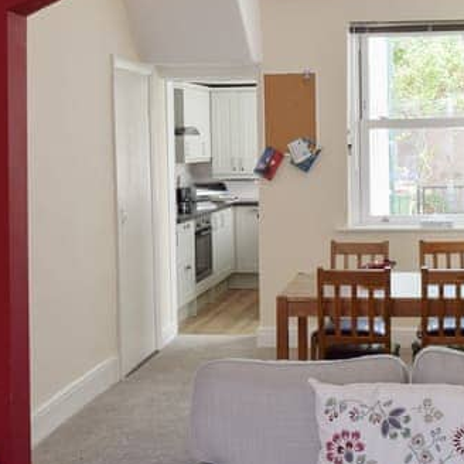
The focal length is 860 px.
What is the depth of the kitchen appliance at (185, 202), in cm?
796.3
